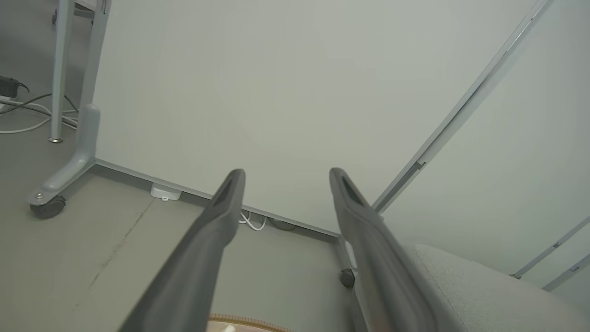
- Looking at this photo, is pixel column 392, row 170 farther from the camera than pixel column 441, row 60? Return JSON.
- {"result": true}
- I'd like the distance from the camera to pixel column 60, row 121. Measure in centimetres. Return JSON.
- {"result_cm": 72.1}
- Which is at less depth: pixel column 306, row 155 or pixel column 448, row 177? Return JSON.
- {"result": "pixel column 306, row 155"}
- Less than 34 centimetres between the lens and pixel column 306, row 289? Return JSON.
- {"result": false}
- How far into the scene is pixel column 469, row 156, counting from the camera? Measure in centimetres. Return JSON.
- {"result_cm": 81.8}
